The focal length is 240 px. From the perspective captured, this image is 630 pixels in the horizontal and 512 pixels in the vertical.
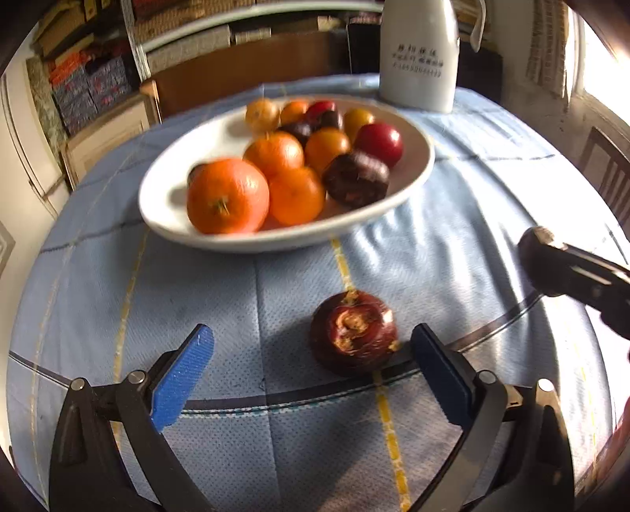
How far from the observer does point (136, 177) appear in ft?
0.855

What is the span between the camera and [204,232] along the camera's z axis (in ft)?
0.378

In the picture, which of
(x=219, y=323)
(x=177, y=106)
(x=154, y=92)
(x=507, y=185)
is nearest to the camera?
(x=219, y=323)

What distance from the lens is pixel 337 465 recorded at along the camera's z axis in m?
0.079

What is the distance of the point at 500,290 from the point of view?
0.120 meters

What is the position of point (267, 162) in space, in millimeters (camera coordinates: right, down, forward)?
(-30, -64, 151)

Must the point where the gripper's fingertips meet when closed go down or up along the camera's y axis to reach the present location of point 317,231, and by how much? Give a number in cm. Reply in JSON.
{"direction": "up", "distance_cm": 4.8}

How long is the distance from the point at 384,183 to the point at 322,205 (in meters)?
0.038

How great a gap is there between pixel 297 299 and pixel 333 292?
21 mm

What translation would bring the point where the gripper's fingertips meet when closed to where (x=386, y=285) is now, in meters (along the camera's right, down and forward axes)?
(0.043, -0.020, 0.002)

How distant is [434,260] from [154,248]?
0.689 feet

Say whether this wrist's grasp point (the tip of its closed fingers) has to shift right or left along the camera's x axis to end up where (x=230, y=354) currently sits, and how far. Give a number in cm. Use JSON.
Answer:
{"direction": "left", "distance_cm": 4.3}

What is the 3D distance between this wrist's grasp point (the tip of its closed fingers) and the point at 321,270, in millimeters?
32

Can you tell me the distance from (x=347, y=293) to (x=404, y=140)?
164 mm

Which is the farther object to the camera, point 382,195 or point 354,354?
point 382,195

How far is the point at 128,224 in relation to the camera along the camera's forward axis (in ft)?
0.642

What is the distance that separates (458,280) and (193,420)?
0.170 metres

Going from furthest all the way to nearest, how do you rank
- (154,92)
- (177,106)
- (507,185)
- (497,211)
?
(177,106) → (154,92) → (507,185) → (497,211)

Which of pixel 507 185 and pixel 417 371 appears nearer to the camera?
pixel 417 371

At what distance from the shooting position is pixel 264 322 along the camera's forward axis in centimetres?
12.6

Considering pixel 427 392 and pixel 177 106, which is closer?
pixel 427 392

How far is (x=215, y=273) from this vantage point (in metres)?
0.149

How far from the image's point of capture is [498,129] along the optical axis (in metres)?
0.275

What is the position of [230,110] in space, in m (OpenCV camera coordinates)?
(-0.150, -0.275, 0.370)

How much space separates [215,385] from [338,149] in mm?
164

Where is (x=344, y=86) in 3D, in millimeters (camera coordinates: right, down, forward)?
(67, -352, 401)

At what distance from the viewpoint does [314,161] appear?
0.527ft
